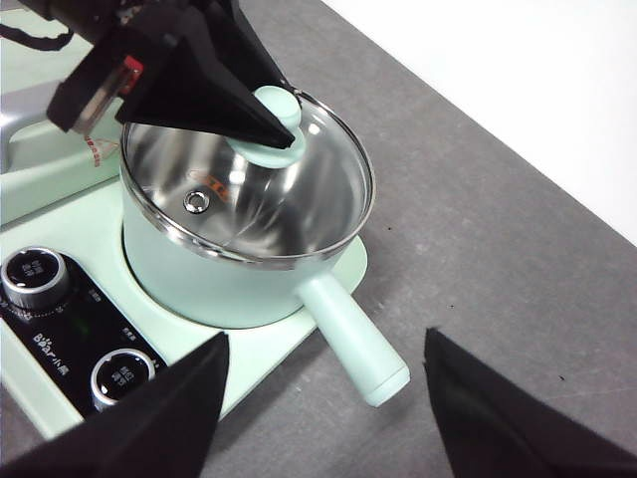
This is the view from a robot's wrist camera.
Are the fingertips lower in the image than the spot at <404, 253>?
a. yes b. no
a. yes

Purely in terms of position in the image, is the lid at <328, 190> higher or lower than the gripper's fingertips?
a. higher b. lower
a. higher

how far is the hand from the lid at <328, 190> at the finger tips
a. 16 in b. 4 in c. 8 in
c. 8 in

